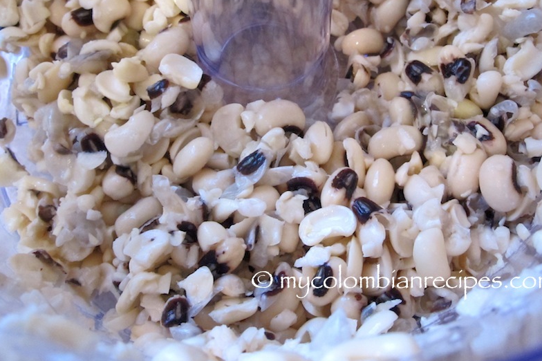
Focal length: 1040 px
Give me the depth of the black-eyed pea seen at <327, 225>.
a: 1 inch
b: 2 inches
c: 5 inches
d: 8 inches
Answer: d
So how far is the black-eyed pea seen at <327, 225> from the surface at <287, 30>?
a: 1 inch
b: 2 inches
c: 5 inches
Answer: b
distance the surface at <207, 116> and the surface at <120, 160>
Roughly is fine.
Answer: 1 inch
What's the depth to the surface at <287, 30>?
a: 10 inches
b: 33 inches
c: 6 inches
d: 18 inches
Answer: a
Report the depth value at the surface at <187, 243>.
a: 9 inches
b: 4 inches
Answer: a
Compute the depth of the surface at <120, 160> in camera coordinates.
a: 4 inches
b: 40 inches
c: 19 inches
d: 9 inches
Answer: d
